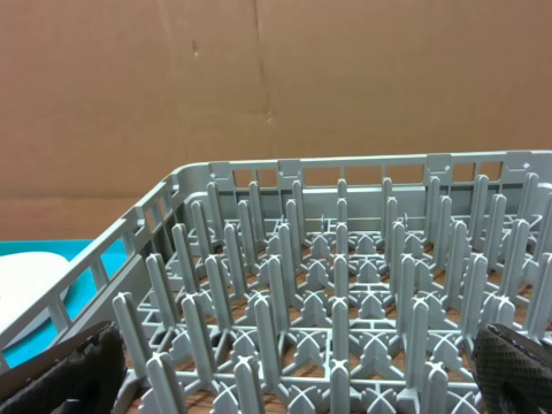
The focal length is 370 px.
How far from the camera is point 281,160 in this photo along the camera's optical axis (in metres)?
0.484

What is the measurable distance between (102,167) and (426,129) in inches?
21.96

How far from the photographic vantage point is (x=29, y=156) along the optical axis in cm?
71.6

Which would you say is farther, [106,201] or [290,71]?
[106,201]

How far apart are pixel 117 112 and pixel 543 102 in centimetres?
65.8

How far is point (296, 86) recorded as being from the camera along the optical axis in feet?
1.839

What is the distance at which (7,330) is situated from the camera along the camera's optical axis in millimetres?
242

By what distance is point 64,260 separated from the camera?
1.526 ft

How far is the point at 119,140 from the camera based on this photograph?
0.660 metres

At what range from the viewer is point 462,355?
0.282 metres

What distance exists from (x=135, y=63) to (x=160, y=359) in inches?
20.39

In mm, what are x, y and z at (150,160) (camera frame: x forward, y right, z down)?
(664, -218, -81)

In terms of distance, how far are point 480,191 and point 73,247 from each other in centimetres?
53.3

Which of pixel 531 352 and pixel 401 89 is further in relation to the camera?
pixel 401 89

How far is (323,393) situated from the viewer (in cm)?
26.5

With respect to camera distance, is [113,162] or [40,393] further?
[113,162]

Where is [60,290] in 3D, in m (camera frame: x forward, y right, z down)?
(0.285, -0.159, 0.062)

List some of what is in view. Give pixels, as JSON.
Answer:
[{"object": "grey rack", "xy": [372, 286]}]
